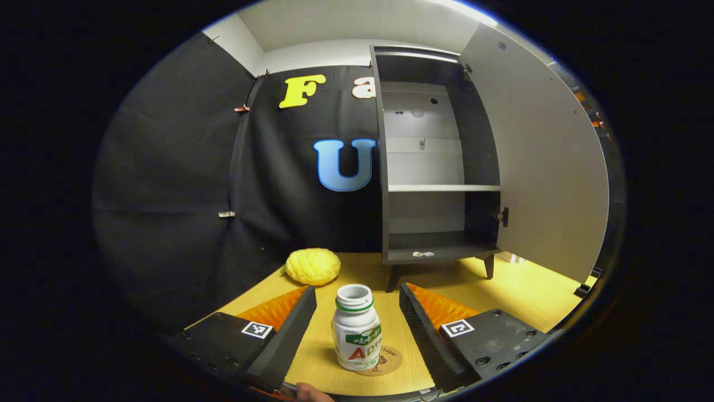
Estimate the real-world distance between the point at x=363, y=82 and the dark cabinet seen at x=441, y=168. No need to be exact.
Answer: 80 cm.
The white bottle seen at x=357, y=329 — depth? No need to be exact.
Answer: 16 cm.
What depth would a depth sensor at the camera report for the dark cabinet seen at x=441, y=168? No need to be exact.
Answer: 66 cm.
At what distance from the camera does the point at x=403, y=335 appear? No need to be exact.
Answer: 26 cm.
The point at x=324, y=229 is how far from the white bottle seen at x=357, y=329? No need to be exact.
Answer: 74 cm.
Along the viewing direction, how far away is the point at x=363, y=82? No need to be exact.
Answer: 88 cm.
